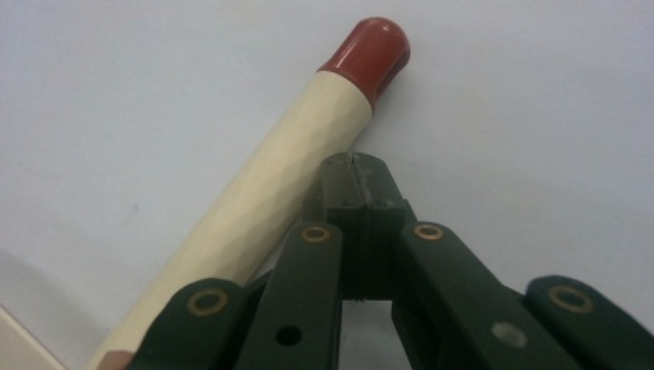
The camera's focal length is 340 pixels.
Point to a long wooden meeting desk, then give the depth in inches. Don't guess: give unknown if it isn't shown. unknown
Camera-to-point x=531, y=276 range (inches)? approx. 4.0 inches
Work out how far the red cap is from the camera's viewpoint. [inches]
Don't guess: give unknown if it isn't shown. approx. 4.4 inches
